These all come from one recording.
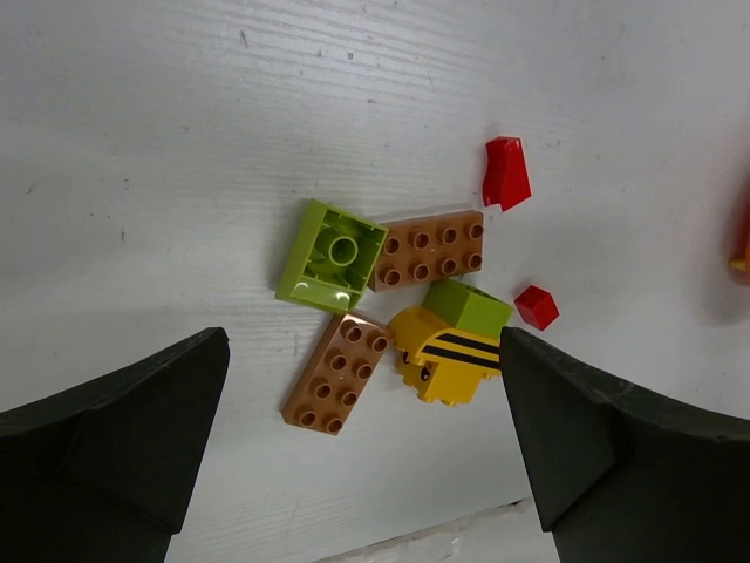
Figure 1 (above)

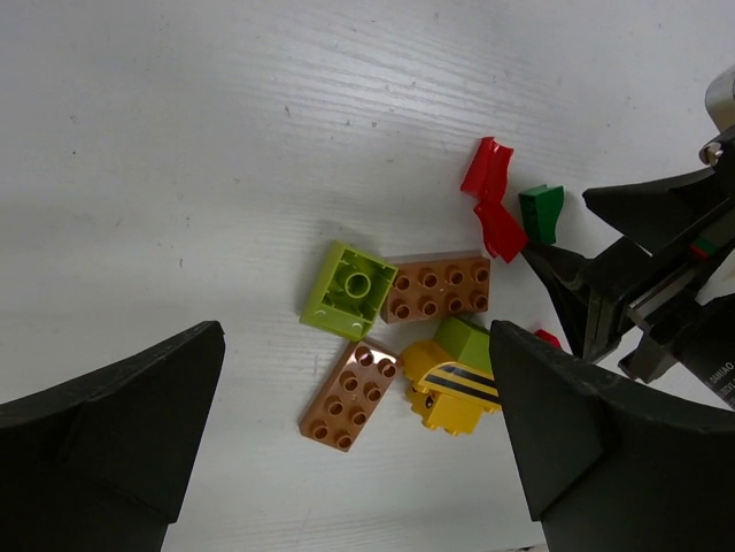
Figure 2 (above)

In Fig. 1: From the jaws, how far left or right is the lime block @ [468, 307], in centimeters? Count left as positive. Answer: -5.0
